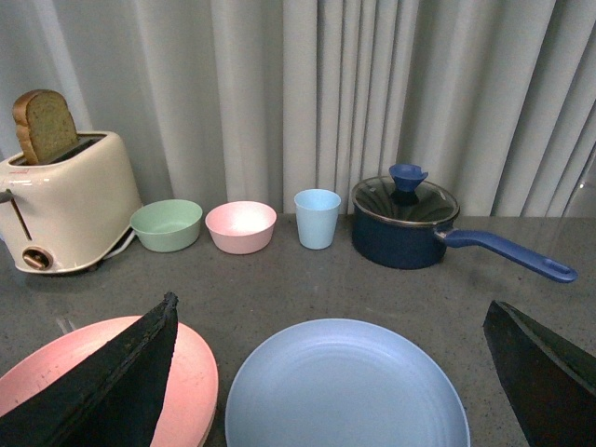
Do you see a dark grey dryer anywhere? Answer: no
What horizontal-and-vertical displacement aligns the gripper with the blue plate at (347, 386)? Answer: Needs 4.3 cm to the right and 26.7 cm down to point at the blue plate at (347, 386).
